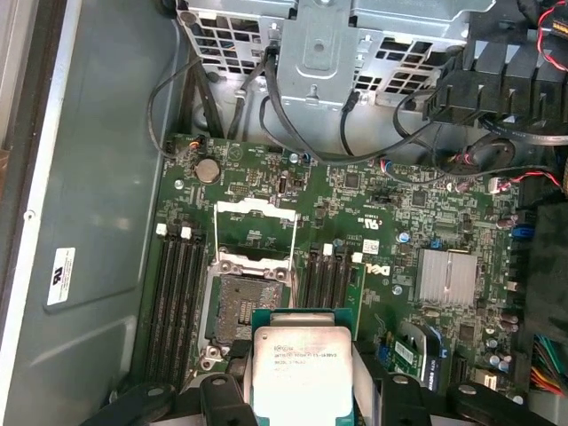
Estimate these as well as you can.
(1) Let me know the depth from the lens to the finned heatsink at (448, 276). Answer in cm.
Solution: 28 cm
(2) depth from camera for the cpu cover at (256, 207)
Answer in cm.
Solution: 30 cm
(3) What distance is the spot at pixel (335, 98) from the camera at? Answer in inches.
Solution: 9 in
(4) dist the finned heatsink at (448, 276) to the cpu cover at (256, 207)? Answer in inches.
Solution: 7 in
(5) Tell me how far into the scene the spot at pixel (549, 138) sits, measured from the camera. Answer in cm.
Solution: 21 cm
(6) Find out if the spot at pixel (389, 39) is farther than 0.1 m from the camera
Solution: yes
